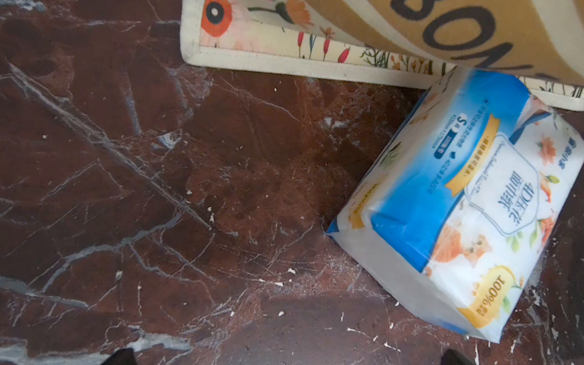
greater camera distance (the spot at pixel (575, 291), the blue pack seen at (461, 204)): the spot at pixel (575, 291)
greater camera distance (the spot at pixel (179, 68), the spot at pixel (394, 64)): the spot at pixel (394, 64)
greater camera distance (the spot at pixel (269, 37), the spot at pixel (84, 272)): the spot at pixel (269, 37)
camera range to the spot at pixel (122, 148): 17.9 cm
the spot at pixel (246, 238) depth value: 19.0 cm
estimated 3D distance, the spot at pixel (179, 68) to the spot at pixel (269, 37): 6.4 cm
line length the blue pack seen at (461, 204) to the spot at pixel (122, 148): 19.1 cm
